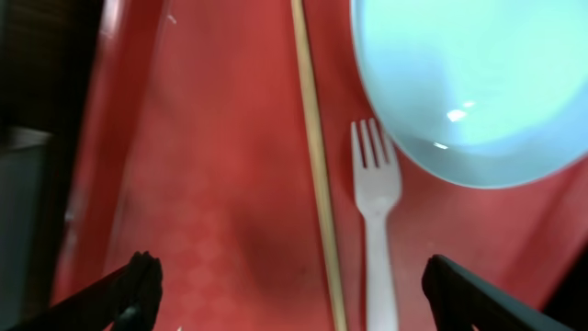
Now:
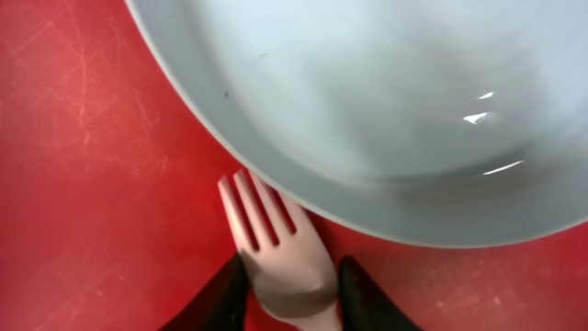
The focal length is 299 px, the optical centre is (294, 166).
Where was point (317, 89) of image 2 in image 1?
[407, 80]
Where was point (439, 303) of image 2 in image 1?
[429, 224]
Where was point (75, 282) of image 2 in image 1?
[234, 166]
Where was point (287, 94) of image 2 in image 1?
[390, 79]
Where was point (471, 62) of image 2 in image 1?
[490, 86]
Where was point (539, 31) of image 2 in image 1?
[530, 77]
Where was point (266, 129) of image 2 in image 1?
[374, 97]
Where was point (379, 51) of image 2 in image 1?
[446, 67]
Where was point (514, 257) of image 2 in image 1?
[476, 206]
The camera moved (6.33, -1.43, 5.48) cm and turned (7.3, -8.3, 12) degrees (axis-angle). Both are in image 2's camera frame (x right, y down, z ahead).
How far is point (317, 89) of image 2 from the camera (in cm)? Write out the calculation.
Same point in image 1: (407, 80)
Lens distortion: small
Corrected for the turn = (407, 80) rotated by (-7.3, 8.3, -12) degrees = (437, 89)
Parallax in x = 437 - 317 = 120 px
Pixels from centre = 437 - 294 = 143 px
Depth = (focal length × move right - pixels from centre × move ahead) / parallax = (299 × 6.33 - 143 × 5.48) / 120 = (1892.67 - 783.64) / 120 = 1109.03 / 120 = 9.2 cm
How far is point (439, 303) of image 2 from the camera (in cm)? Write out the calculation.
Same point in image 1: (429, 224)
Lens distortion: small
Corrected for the turn = (429, 224) rotated by (-7.3, 8.3, -12) degrees = (505, 233)
Parallax in y = 233 - 303 = -70 px
Pixels from centre = 233 - 166 = 67 px
Depth = (focal length × move down - pixels from centre × move ahead) / parallax = (299 × (-1.43) - 67 × 5.48) / (-70) = (-427.57 - 367.16) / (-70) = -794.73 / (-70) = 11.4 cm
